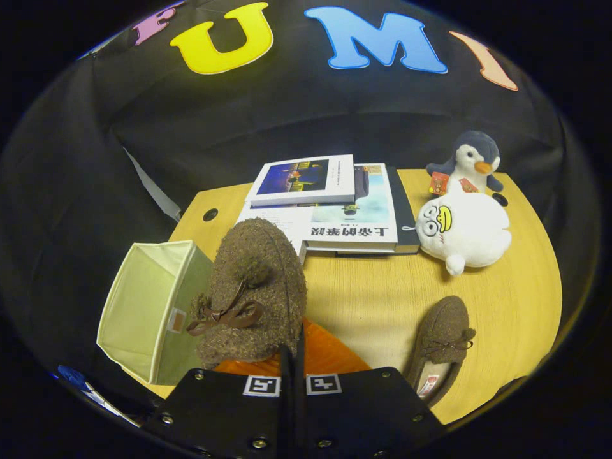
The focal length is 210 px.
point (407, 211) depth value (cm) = 39.3
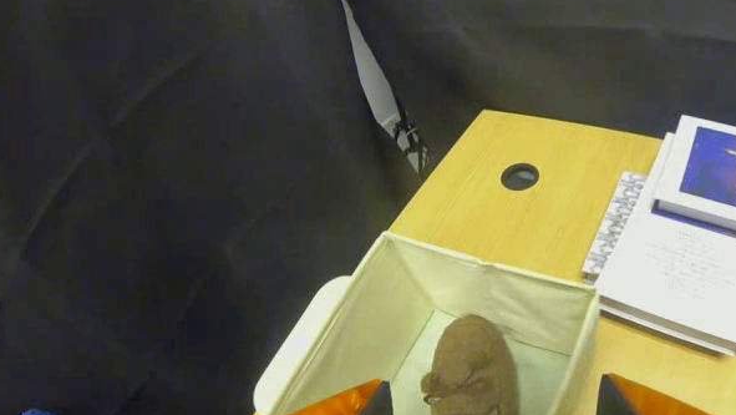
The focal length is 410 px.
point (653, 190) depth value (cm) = 36.4
